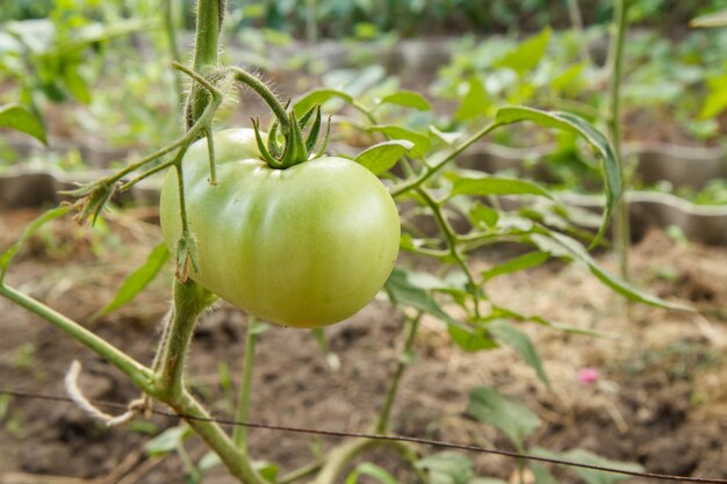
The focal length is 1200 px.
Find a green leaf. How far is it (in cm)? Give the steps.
Pixel: (604, 275)
Edges: (534, 233), (692, 310)
Span in the image = √((692 - 534)² + (310 - 233)²) = 176 px
Physical span ≈ 7.6 cm
Distance = focal length · physical span / span in the image = 1200 · 7.6 / 176 = 51.8 cm
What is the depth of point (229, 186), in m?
0.39
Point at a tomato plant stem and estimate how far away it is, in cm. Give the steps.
Pixel: (246, 383)
Edges: (239, 447), (253, 316)
Span in the image = √((253 - 239)² + (447 - 316)²) = 132 px
Physical span ≈ 6.9 cm
Distance = focal length · physical span / span in the image = 1200 · 6.9 / 132 = 62.7 cm
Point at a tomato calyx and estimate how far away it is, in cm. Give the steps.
Pixel: (293, 139)
Edges: (260, 153), (330, 123)
Span in the image = √((330 - 260)² + (153 - 123)²) = 76 px
Physical span ≈ 2.5 cm
Distance = focal length · physical span / span in the image = 1200 · 2.5 / 76 = 39.5 cm
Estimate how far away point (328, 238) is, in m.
0.38
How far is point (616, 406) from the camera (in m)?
0.82
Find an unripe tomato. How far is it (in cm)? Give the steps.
Pixel: (283, 231)
Edges: (163, 187), (390, 271)
Span in the image = √((390 - 163)² + (271 - 187)²) = 242 px
Physical span ≈ 7.9 cm
Distance = focal length · physical span / span in the image = 1200 · 7.9 / 242 = 39.2 cm
